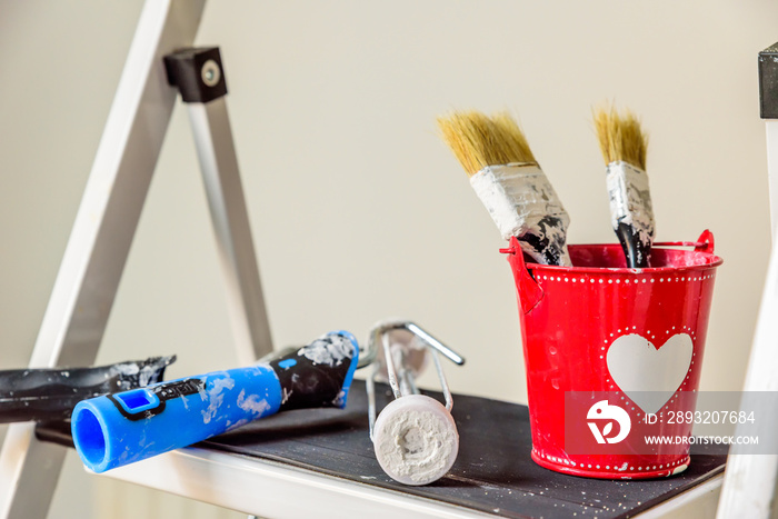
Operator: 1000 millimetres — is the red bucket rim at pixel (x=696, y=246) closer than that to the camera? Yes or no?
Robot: yes
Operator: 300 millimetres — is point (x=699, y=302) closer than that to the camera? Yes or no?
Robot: no
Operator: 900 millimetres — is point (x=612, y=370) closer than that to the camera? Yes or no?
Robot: yes
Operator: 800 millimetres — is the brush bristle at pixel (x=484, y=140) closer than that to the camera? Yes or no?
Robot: yes
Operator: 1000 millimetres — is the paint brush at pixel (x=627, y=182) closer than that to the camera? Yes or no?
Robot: yes
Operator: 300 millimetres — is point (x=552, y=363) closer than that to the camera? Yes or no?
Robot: no
